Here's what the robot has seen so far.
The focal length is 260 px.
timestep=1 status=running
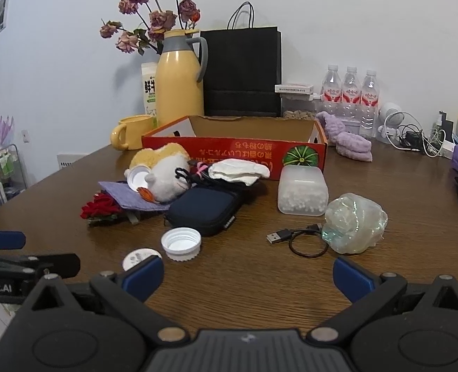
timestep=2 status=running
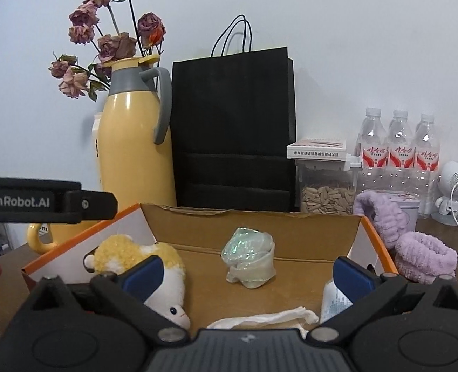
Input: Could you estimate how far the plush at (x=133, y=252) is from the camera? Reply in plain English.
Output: The camera sees the plush at (x=133, y=252) at a depth of 10.0in.
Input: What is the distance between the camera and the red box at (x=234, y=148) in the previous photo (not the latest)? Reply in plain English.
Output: The depth at the red box at (x=234, y=148) in the previous photo (not the latest) is 16.8in.
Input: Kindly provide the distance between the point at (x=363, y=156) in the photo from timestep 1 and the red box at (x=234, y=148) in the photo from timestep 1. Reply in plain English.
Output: Between the point at (x=363, y=156) in the photo from timestep 1 and the red box at (x=234, y=148) in the photo from timestep 1, the distance is 12.0in.
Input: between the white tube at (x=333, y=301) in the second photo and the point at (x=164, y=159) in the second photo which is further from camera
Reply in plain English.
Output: For the white tube at (x=333, y=301) in the second photo versus the point at (x=164, y=159) in the second photo, the deeper object is the point at (x=164, y=159) in the second photo.
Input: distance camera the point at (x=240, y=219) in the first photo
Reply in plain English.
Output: The camera sees the point at (x=240, y=219) in the first photo at a depth of 12.8in.
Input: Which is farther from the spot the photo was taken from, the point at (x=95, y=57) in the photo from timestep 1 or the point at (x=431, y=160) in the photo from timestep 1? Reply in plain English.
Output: Comparing how far the point at (x=95, y=57) in the photo from timestep 1 and the point at (x=431, y=160) in the photo from timestep 1 are from the camera, the farther is the point at (x=95, y=57) in the photo from timestep 1.
